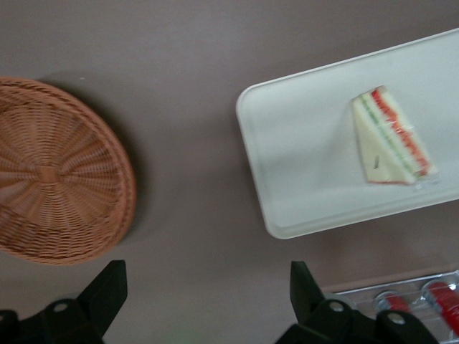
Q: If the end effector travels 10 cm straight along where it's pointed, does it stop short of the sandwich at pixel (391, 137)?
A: Yep
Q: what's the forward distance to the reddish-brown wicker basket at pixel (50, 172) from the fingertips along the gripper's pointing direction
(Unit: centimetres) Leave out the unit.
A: 28.1
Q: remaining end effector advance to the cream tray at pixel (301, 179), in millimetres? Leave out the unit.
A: 298
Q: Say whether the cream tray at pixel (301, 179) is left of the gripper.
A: Nope
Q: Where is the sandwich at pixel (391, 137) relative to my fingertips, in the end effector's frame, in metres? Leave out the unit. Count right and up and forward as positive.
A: 0.227, 0.067, 0.220
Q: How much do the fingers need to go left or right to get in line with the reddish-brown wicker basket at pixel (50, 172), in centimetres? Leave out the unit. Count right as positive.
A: -27.3
